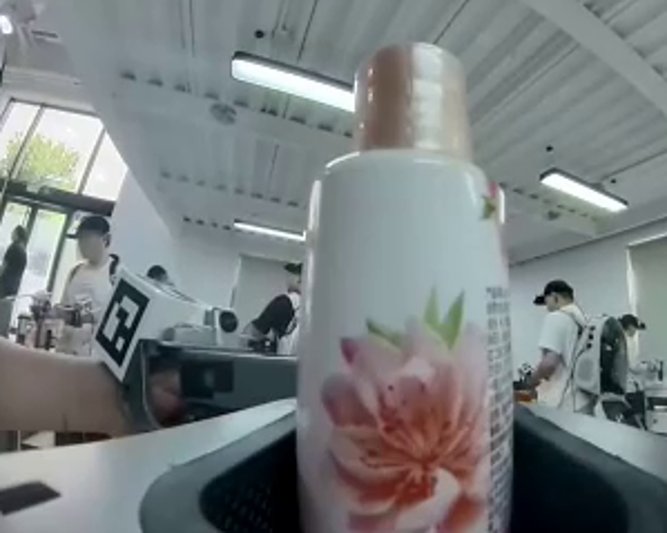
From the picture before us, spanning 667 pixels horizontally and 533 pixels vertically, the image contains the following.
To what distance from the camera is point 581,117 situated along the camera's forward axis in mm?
2092

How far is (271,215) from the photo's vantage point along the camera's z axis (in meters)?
4.88

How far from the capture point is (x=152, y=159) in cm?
382.4

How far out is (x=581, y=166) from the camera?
274.3cm

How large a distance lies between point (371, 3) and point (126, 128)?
284.1cm

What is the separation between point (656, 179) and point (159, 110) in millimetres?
5003

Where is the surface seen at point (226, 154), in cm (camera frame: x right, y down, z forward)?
(-117.7, -117.4, 357.0)

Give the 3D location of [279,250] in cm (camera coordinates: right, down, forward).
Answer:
(-85.4, -24.5, 546.4)

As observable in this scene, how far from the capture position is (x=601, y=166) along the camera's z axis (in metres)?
2.65

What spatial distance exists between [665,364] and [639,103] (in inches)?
124.90

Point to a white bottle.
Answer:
(402, 418)

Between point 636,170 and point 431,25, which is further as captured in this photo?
point 636,170

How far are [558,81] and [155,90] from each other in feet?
10.43

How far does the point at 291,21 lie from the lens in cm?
179.0

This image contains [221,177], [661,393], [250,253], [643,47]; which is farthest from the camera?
[250,253]

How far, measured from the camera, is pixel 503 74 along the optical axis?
1895 millimetres

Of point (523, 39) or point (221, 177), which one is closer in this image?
point (523, 39)

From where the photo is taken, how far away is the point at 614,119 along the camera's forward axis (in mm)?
1988
